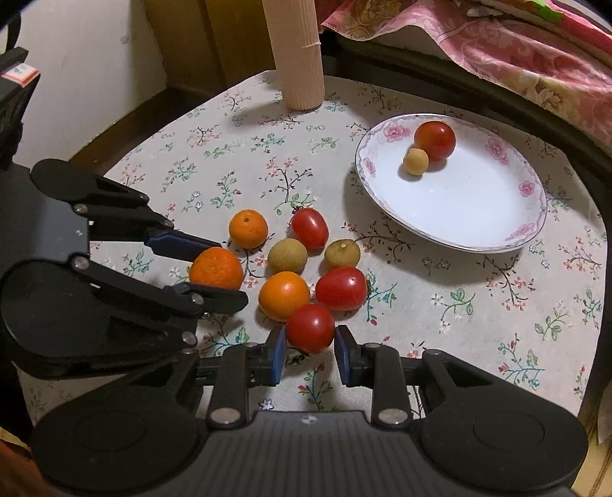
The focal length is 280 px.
Which object, pixel (331, 361) or pixel (145, 175), has more distance to the camera? Tell me briefly. Answer: When pixel (331, 361) and pixel (145, 175) are compared by camera distance, the farther is pixel (145, 175).
Between pixel (78, 158) and pixel (273, 109), which is further from where the shot was taken? Tell me briefly. Answer: Of pixel (273, 109) and pixel (78, 158), the more remote from the camera is pixel (78, 158).
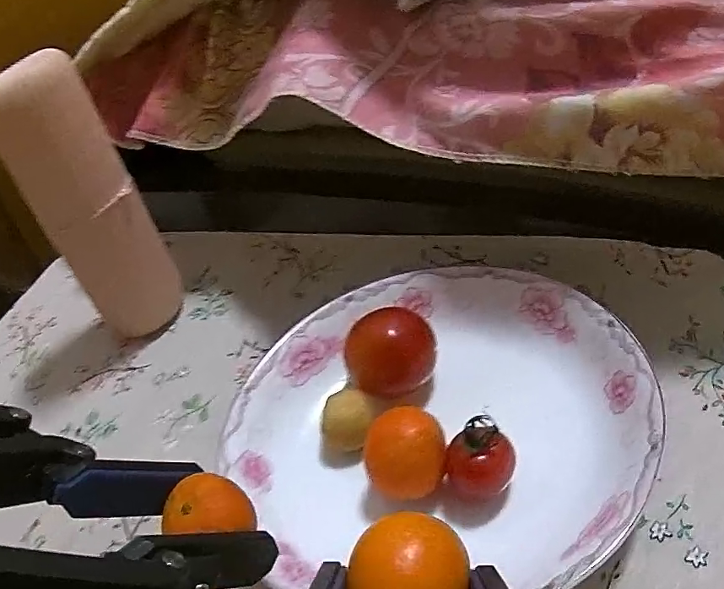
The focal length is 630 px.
Which object, pixel (719, 98) or pixel (87, 306), has more distance to the camera? Tell me briefly. Answer: When pixel (719, 98) and pixel (87, 306) are compared by camera distance, the farther is pixel (87, 306).
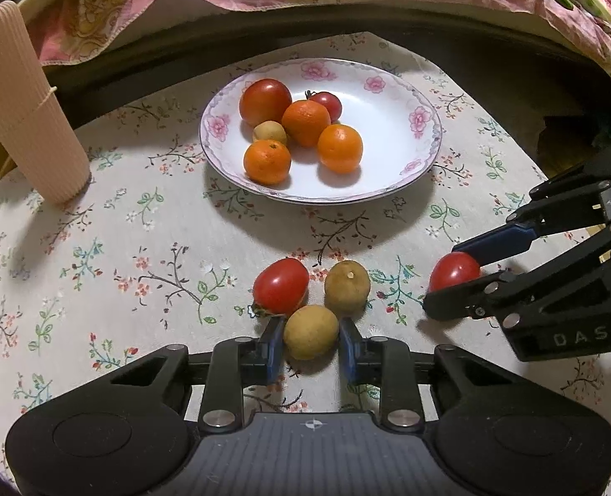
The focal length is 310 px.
Which object, pixel (60, 186) or pixel (46, 294), has more distance to the camera? Tell me briefly. Answer: When pixel (60, 186) and pixel (46, 294) are compared by camera distance, the farther is pixel (60, 186).
